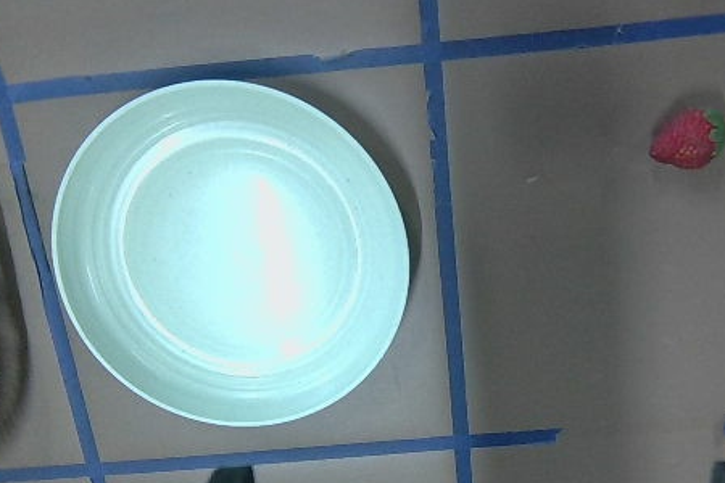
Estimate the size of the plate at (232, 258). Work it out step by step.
Actual size ≈ 19.7 cm
Edge pixels: (53, 253), (408, 253)
Size in pixels = 408 - 53 = 355 px
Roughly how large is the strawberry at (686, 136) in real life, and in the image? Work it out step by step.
Actual size ≈ 3.3 cm
Edge pixels: (659, 129), (722, 146)
Size in pixels = √((722 - 659)² + (146 - 129)²) = 65 px
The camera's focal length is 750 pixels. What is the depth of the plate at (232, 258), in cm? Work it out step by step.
Depth = focal length × actual size / size in pixels = 750 × 19.7 / 355 = 41.6 cm
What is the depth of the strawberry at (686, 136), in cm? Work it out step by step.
Depth = focal length × actual size / size in pixels = 750 × 3.3 / 65 = 38.1 cm
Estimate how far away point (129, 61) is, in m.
0.405
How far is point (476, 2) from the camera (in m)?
0.394
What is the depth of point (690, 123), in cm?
38.7
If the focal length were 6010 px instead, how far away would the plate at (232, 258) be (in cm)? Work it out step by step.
Depth = focal length × actual size / size in pixels = 6010 × 19.7 / 355 = 333.5 cm
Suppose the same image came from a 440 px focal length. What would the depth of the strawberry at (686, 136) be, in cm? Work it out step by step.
Depth = focal length × actual size / size in pixels = 440 × 3.3 / 65 = 22.3 cm
